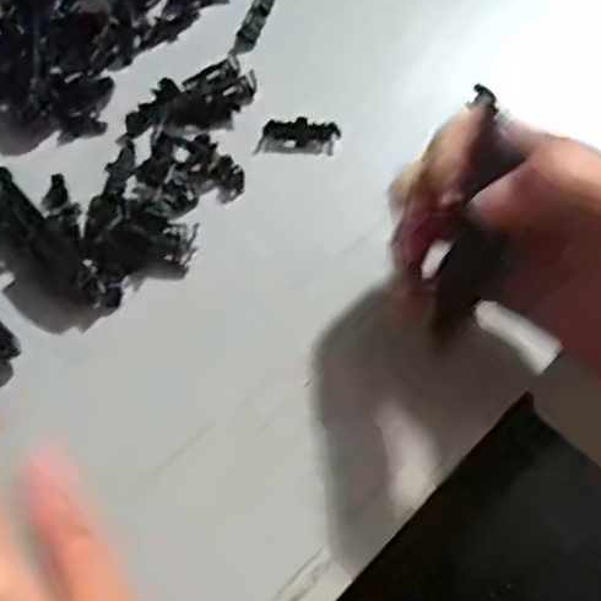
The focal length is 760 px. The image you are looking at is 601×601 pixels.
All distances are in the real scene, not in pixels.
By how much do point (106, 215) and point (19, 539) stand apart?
164mm

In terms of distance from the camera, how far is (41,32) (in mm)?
380

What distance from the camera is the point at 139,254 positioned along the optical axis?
1.076 feet

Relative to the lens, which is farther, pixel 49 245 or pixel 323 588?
pixel 49 245

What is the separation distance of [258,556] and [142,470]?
2.42 inches

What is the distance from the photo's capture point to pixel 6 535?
20.4cm

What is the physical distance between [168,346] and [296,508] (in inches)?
3.58

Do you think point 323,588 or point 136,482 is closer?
point 323,588

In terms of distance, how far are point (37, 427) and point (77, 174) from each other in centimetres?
11.6

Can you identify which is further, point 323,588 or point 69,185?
point 69,185

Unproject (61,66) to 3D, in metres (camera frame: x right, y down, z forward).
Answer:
(-0.117, -0.115, 0.373)

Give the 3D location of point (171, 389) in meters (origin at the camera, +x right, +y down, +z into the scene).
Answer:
(-0.056, 0.039, 0.329)

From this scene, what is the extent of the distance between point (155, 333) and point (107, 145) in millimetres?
94

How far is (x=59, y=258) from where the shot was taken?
0.33 meters

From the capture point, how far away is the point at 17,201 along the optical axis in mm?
335

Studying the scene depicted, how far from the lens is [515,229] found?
242 mm

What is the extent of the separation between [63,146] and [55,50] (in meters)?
0.06

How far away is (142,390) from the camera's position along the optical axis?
0.32 meters

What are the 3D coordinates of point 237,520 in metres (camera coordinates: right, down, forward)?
(-0.027, 0.094, 0.325)

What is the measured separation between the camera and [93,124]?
36.0cm

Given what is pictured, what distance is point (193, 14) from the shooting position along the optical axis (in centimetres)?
39.5
